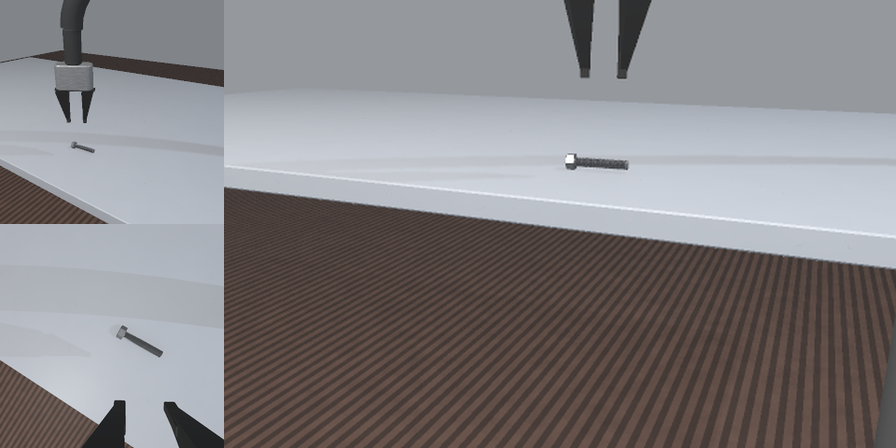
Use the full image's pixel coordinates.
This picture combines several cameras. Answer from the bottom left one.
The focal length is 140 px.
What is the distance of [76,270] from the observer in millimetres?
232

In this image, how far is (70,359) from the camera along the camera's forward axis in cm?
24.2

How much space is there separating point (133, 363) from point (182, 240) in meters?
0.21

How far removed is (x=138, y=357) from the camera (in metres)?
0.23

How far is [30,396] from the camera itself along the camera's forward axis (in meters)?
1.02

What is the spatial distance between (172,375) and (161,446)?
125mm

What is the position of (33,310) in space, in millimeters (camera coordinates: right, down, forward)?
(-130, -43, 243)

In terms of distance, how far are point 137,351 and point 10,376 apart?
113.2 centimetres

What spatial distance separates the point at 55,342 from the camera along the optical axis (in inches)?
9.54

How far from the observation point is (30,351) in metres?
0.25

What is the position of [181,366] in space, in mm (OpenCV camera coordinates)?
(115, 51, 224)

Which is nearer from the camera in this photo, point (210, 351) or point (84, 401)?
point (210, 351)

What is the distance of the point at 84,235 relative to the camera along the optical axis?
22.7 cm

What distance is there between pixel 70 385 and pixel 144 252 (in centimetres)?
25.0

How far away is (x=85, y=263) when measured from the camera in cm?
23.0
